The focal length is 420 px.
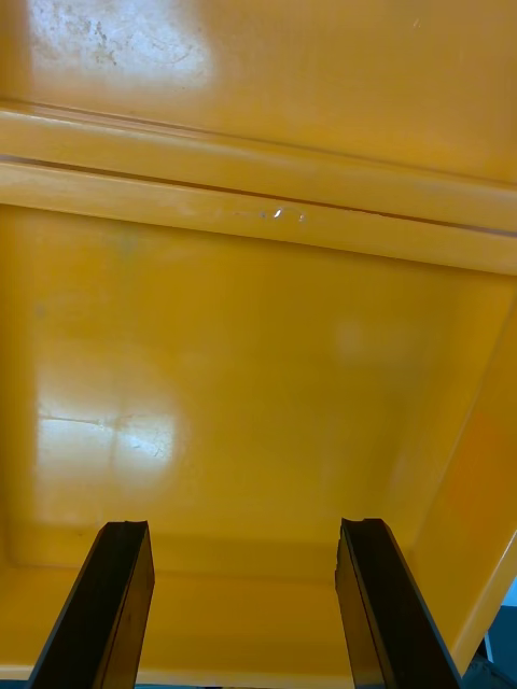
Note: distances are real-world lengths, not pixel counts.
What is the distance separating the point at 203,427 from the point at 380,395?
4.48 inches

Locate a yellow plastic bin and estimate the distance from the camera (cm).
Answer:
[259, 355], 25.1 cm

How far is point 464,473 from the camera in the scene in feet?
0.90

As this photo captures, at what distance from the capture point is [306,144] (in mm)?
207

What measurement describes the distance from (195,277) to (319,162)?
100mm

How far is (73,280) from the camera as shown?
8.96 inches

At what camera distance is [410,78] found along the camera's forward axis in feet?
0.65

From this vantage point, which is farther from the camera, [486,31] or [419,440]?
[419,440]

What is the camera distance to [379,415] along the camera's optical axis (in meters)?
0.27

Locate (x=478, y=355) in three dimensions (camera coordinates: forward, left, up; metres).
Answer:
(0.258, -0.141, -0.013)

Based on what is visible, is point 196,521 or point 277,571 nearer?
point 196,521

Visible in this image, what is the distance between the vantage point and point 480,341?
254 mm

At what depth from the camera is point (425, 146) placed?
0.690 ft

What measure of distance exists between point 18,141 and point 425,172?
182 millimetres

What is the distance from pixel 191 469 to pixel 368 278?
6.57 inches

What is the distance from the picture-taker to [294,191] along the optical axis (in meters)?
0.16

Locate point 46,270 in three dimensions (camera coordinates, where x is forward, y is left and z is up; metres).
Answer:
(0.225, 0.107, 0.034)

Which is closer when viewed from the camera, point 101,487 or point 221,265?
point 221,265
